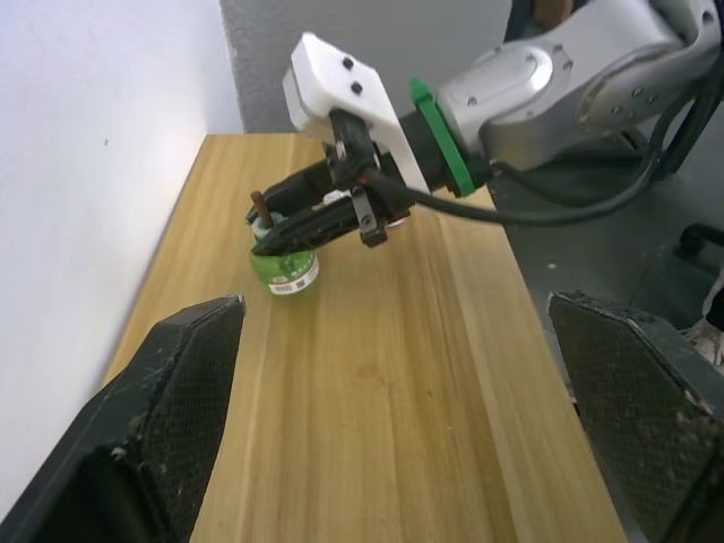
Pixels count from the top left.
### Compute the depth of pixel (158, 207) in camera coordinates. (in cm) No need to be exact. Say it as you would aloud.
thirty-seven centimetres

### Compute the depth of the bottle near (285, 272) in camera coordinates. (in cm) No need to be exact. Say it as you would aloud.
thirty centimetres

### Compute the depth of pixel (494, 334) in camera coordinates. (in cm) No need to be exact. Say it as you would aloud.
thirty centimetres

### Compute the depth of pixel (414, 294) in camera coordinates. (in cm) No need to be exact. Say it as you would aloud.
thirty-two centimetres

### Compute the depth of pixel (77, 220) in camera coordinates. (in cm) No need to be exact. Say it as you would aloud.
twenty-six centimetres

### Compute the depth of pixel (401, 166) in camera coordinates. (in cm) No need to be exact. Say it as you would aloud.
twenty-three centimetres

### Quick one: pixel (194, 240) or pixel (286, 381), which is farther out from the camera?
pixel (194, 240)

